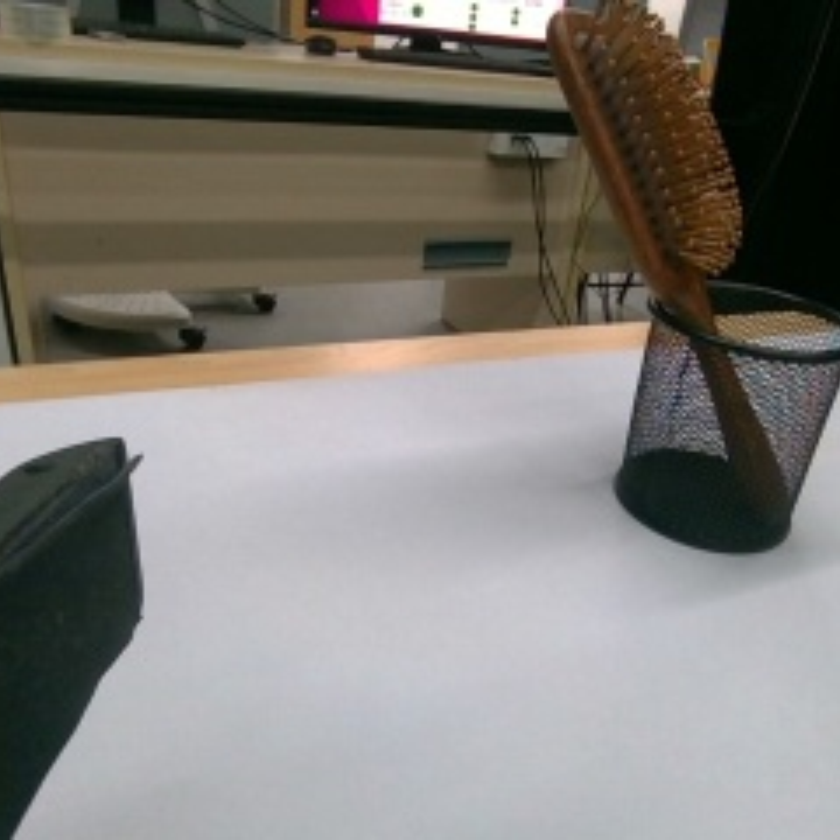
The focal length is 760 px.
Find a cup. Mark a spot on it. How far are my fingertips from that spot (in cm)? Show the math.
Where the fingertips would meet: at (478, 470), depth ~ 11.4 cm
Cup: at (740, 383), depth ~ 30.1 cm
Ahead = object depth - fingertip depth = 30.1 - 11.4 = 18.7 cm
Right of the fingertips ~ 12.0 cm
Down from the fingertips ~ -2.2 cm
Distance = sqrt(ahead**2 + right**2 + down**2) = sqrt(18.7**2 + 12.0**2 + (-2.2)**2) = 22.3 cm
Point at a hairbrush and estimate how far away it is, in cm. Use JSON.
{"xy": [631, 89], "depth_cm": 29.5}
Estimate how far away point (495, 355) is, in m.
0.57
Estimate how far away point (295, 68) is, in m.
1.33
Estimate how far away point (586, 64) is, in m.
0.29
